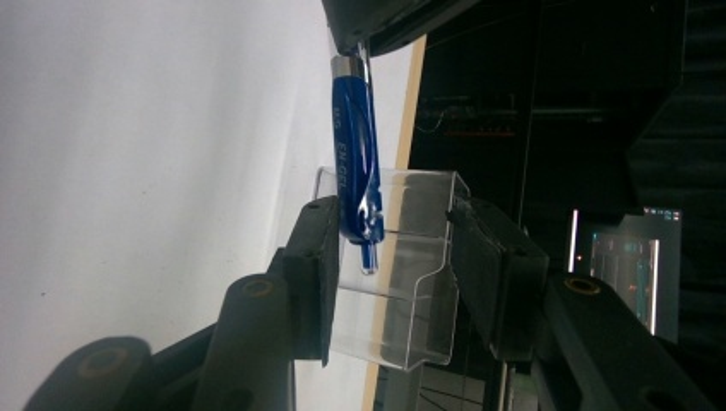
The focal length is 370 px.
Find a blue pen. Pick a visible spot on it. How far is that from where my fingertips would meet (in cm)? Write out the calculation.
Where the fingertips would meet: pixel (391, 226), depth ≈ 11.2 cm
Blue pen: pixel (353, 122), depth ≈ 10.6 cm
Ahead = object depth - fingertip depth = 10.6 - 11.2 = -0.6 cm
Right of the fingertips ≈ -1.1 cm
Down from the fingertips ≈ -3.0 cm
Distance = √(ahead² + right² + down²) = √((-0.6)² + (-1.1)² + (-3.0)²) = 3.3 cm
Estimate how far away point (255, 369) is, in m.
0.050
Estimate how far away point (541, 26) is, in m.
1.462
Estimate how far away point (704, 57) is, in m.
1.967
